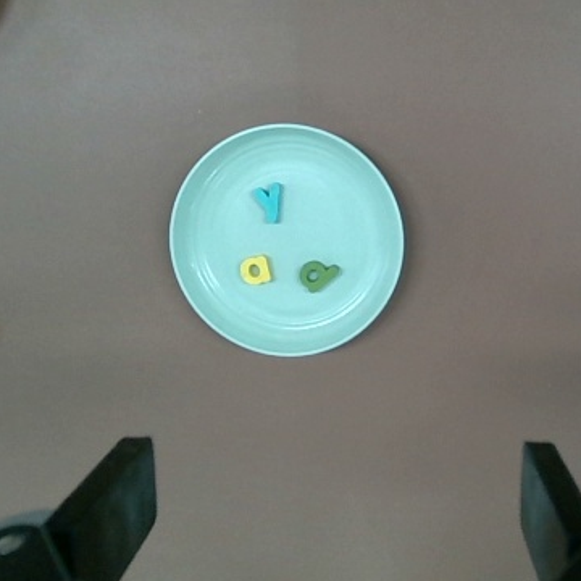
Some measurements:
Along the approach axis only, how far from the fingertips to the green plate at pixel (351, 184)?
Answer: Ignoring sideways offset, the green plate at pixel (351, 184) is ahead of the fingertips along the tool axis by 0.380 m.
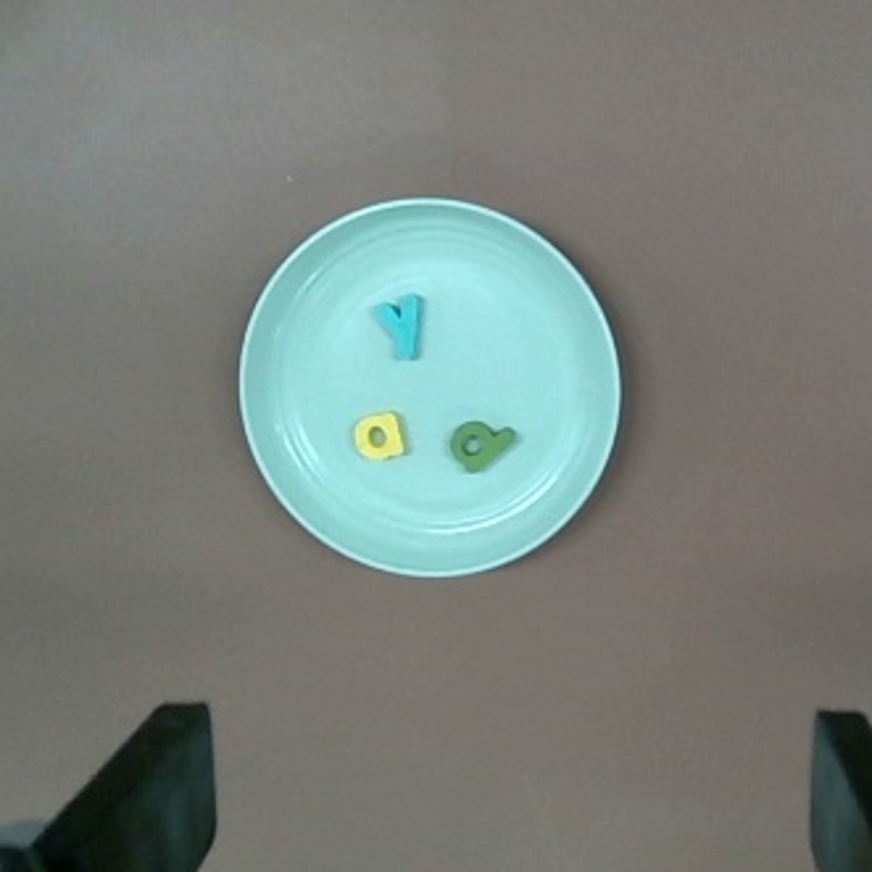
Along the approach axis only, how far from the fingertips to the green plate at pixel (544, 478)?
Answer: Ignoring sideways offset, the green plate at pixel (544, 478) is ahead of the fingertips along the tool axis by 0.383 m.
